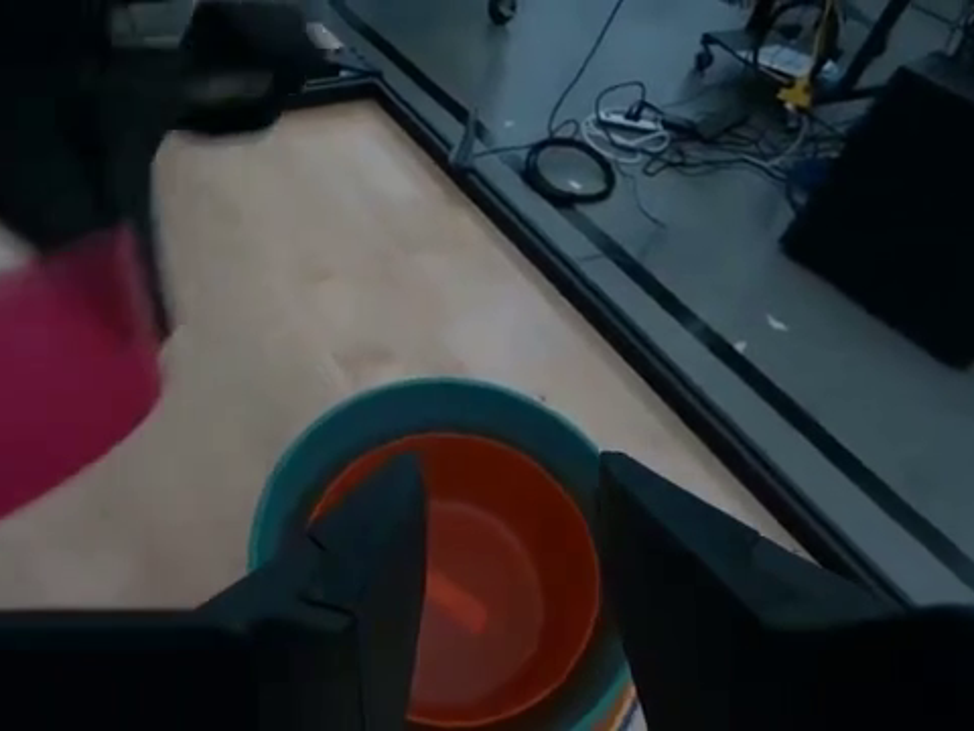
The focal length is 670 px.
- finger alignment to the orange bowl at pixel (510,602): 18 millimeters to the right / 139 millimeters down
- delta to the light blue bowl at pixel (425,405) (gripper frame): 19 millimeters to the left / 65 millimeters down / 175 millimeters forward
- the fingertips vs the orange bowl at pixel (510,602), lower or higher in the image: higher
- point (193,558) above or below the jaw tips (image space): below
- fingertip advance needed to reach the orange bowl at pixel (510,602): 135 millimeters
